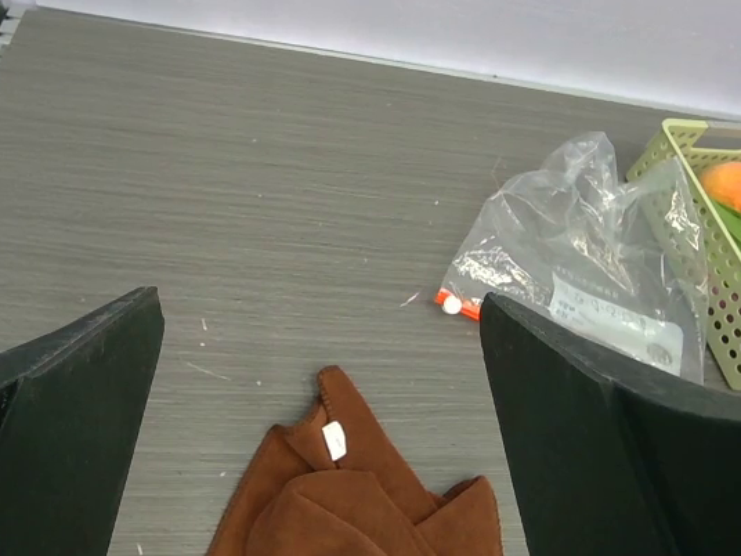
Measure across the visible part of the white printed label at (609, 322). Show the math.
Physical size ≈ 14.1 cm
Edge pixels: (552, 299), (682, 352)
Size in pixels = √((682 − 552)² + (352 − 299)²) = 140 px
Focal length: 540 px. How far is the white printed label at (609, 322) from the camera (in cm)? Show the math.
Depth = focal length × physical size ÷ size in pixels = 540 × 14.1 ÷ 140 = 54.4 cm
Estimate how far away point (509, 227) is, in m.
0.555
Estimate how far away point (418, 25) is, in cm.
67.1
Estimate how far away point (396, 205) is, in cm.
56.0
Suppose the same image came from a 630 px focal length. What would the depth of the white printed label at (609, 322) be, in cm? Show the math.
Depth = focal length × physical size ÷ size in pixels = 630 × 14.1 ÷ 140 = 63.5 cm
